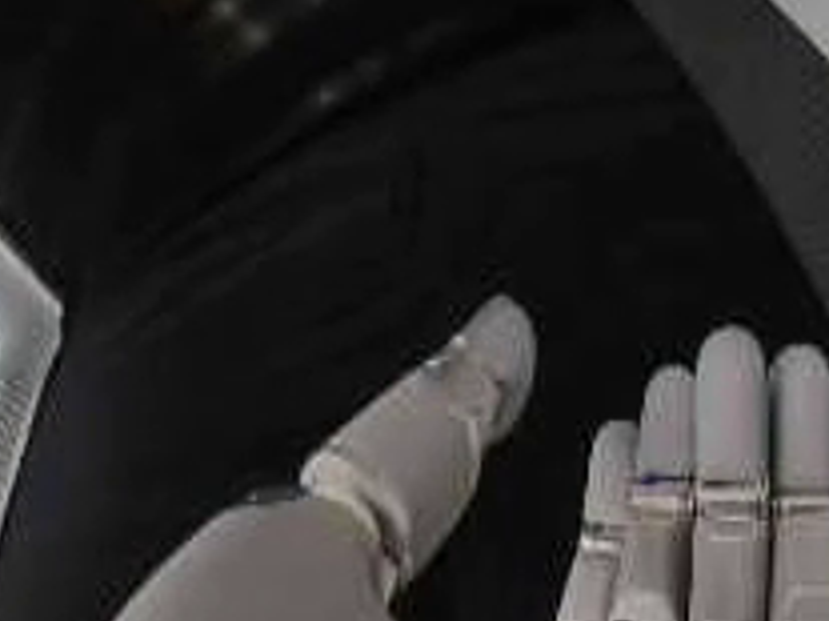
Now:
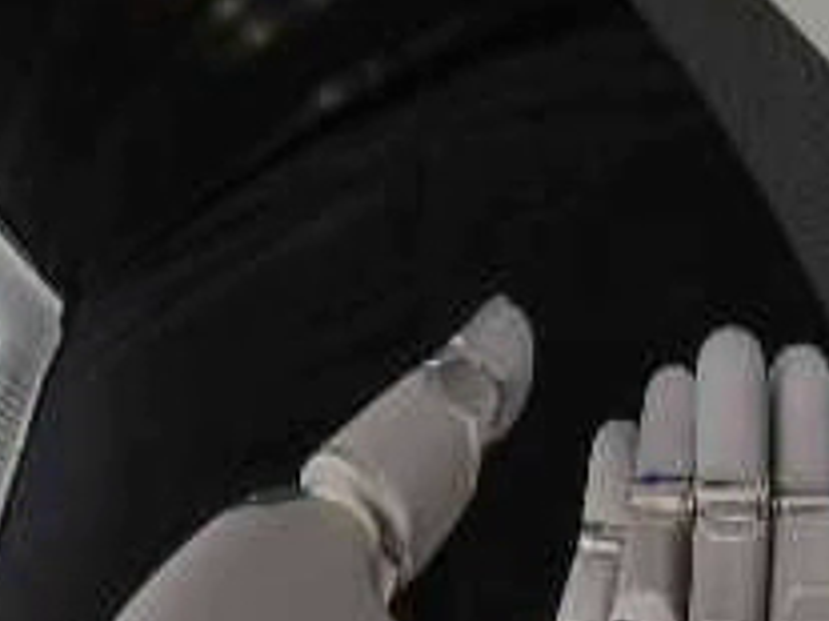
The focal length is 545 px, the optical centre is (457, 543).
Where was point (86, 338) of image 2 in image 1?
[86, 340]
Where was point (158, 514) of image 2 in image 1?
[159, 516]
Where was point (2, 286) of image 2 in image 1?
[1, 290]
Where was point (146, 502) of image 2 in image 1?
[147, 504]
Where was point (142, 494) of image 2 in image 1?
[143, 496]
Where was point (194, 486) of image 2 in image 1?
[195, 487]
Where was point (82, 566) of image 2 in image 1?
[83, 568]
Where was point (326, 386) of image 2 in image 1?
[326, 386]
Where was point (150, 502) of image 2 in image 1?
[151, 504]
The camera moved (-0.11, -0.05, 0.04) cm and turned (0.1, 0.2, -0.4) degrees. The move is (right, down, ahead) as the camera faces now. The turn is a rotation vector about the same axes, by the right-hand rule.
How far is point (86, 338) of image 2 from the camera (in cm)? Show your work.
In image 1: (86, 340)
Lens distortion: too large to triangulate
Estimated depth ≈ 130.0 cm
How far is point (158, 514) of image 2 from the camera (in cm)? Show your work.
In image 1: (159, 516)
Lens distortion: too large to triangulate
Estimated depth ≈ 86.0 cm
